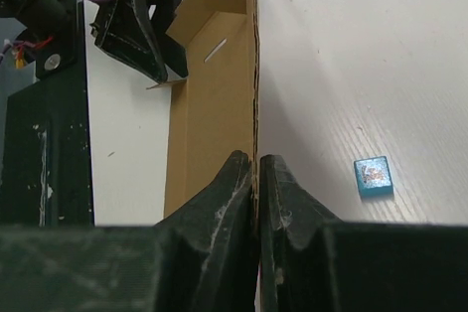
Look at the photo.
Not the length, the width: how wide is the tiny blue cube? A rough figure will do. Answer: ~0.03 metres
What depth would a depth sensor at the camera report for the cardboard? A rough figure will do. Answer: ~0.36 metres
How far does the cardboard at 214,105 sit from the tiny blue cube at 371,171? A rough figure will do. Answer: ~0.15 metres
